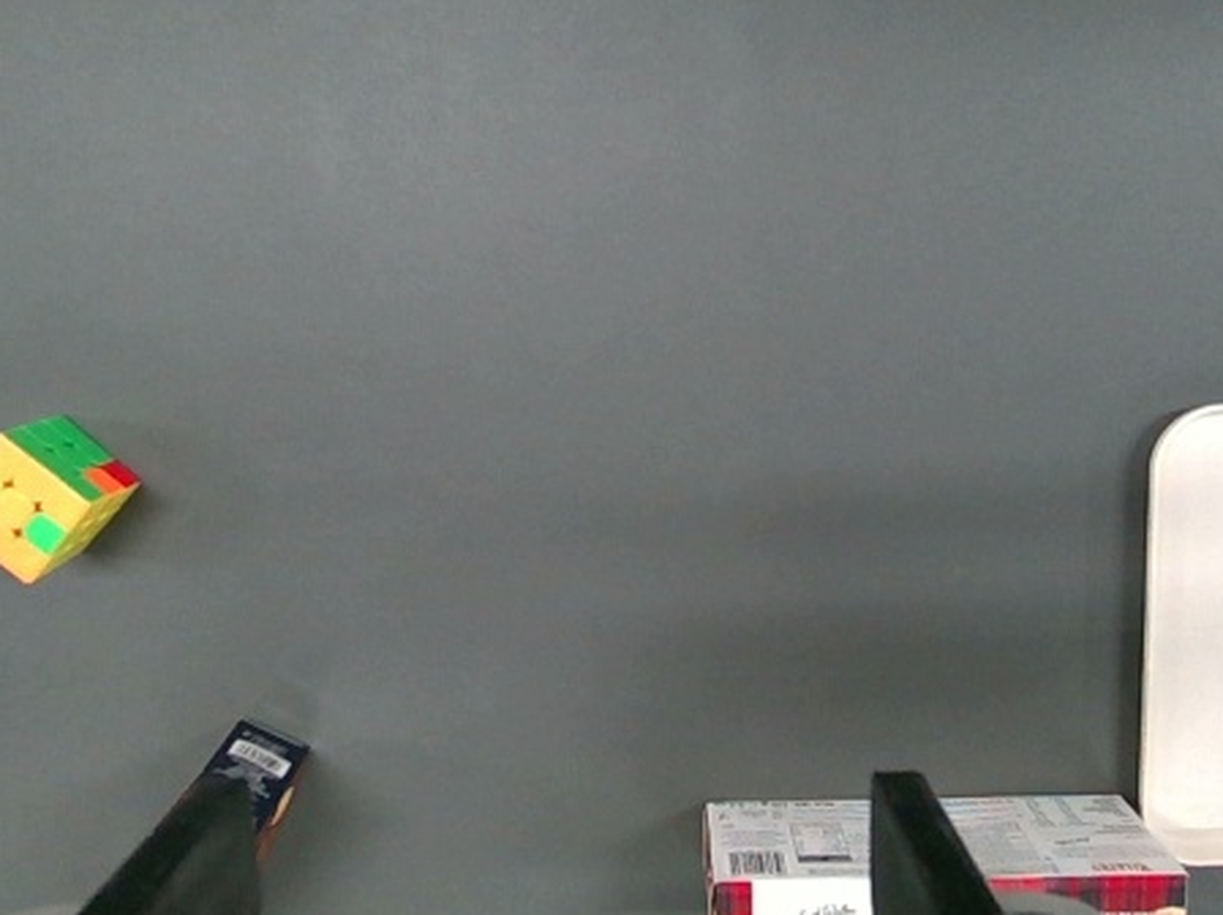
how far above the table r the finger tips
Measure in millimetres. 406 millimeters
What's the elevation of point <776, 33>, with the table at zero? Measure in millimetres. 0 millimeters
